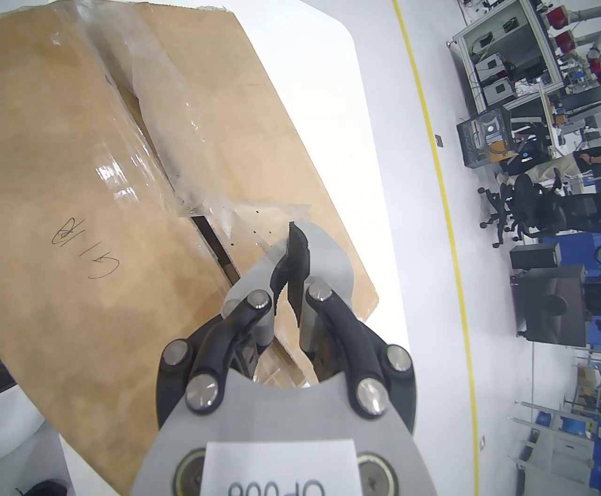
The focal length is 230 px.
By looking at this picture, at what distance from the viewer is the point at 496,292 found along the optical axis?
234.7 cm

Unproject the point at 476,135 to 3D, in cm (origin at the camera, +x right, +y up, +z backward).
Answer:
(198.5, 110.6, -218.7)

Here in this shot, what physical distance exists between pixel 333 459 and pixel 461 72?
13.306ft

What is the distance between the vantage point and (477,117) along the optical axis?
2.162m

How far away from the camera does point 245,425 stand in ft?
0.177

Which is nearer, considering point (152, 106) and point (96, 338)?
point (96, 338)

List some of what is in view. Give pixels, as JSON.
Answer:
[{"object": "clear tape", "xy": [155, 98]}]

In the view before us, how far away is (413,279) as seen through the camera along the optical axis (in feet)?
5.175

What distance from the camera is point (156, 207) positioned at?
14.0cm

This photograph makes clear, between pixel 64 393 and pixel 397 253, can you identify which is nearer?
pixel 64 393

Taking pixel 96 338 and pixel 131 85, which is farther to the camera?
pixel 131 85

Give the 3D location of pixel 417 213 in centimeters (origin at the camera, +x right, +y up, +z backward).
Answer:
(99.9, 21.6, -169.2)

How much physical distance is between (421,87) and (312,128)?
2.330m

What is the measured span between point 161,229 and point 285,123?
0.141 meters

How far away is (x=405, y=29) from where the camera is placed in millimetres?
2005

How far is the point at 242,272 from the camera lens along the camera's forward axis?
0.161m

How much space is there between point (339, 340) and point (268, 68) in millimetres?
484

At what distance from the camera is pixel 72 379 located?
113mm
